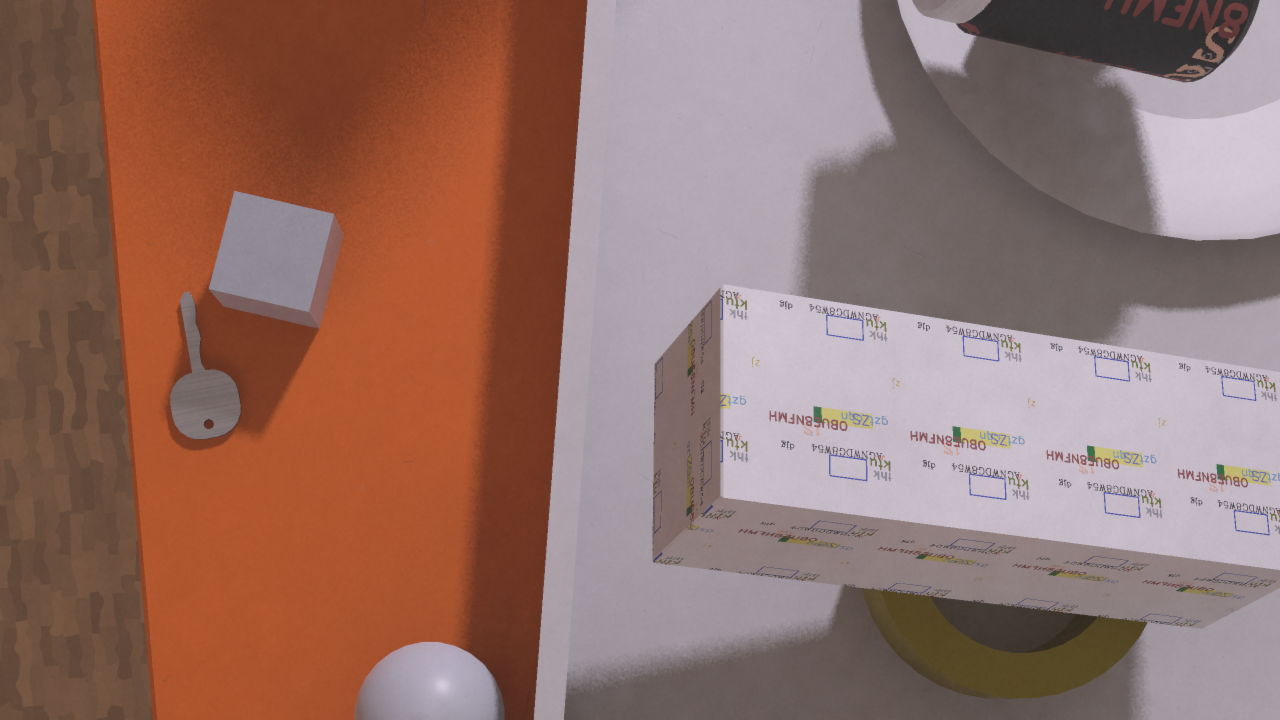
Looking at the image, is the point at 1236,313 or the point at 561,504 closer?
the point at 561,504

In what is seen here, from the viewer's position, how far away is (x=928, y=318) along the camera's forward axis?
79.2 cm

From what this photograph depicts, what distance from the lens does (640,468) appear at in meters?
0.922

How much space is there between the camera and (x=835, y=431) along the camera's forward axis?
0.763 m

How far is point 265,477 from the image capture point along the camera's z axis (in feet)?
3.017

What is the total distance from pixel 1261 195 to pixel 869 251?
0.157 metres

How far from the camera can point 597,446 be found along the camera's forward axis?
3.027 ft

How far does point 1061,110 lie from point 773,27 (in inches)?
4.77

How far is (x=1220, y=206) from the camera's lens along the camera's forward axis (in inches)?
36.50

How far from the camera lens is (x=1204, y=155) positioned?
0.939 metres

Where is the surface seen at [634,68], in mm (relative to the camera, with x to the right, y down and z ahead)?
(-2, -118, 946)

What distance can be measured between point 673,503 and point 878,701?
17.2 cm

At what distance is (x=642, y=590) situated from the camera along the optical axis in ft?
3.001

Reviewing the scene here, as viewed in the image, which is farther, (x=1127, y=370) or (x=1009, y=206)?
(x=1009, y=206)

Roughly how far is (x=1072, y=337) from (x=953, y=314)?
0.160ft

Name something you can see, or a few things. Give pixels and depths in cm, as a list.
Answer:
- key (203,389): 92.0 cm
- box (964,462): 77.5 cm

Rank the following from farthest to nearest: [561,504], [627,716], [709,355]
[627,716]
[561,504]
[709,355]

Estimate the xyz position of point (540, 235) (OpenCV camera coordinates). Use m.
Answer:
(-0.040, -0.050, 0.938)
